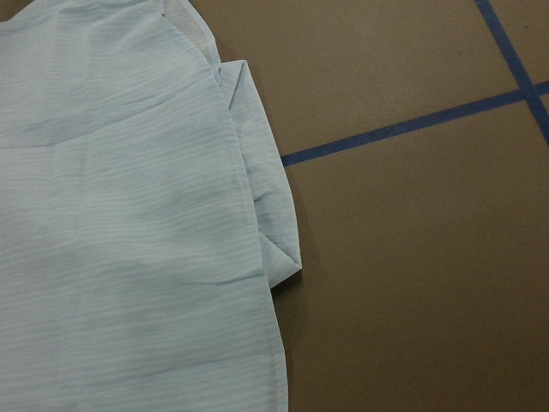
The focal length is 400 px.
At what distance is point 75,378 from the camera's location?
29.5 cm

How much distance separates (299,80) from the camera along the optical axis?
0.35m

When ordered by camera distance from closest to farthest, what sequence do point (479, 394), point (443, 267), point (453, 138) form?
point (479, 394), point (443, 267), point (453, 138)

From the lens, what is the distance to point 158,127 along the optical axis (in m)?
0.36

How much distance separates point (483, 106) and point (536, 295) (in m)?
0.14

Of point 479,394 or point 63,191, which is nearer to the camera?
point 479,394

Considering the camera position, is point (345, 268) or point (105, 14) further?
point (105, 14)

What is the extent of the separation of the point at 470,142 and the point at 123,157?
289mm

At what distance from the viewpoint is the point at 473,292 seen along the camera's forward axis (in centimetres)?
25.9

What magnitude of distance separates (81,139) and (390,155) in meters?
0.28

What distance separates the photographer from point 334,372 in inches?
10.26

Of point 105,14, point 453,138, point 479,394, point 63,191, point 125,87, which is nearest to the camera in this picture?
point 479,394

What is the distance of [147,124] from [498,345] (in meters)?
0.33

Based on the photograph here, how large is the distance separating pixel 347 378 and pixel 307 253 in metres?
0.09

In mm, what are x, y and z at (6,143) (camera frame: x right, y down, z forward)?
(-273, -62, 401)

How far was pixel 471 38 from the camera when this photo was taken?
32.3cm

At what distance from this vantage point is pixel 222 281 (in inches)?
11.63

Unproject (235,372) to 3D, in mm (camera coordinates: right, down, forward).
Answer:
(-28, 115, 274)

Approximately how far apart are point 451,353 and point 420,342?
0.062 feet

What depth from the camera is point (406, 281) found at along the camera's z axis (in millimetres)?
270

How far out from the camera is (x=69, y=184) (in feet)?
1.17

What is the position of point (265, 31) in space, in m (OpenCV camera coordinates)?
(-0.010, -0.164, 0.374)

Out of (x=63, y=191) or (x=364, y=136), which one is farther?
(x=63, y=191)
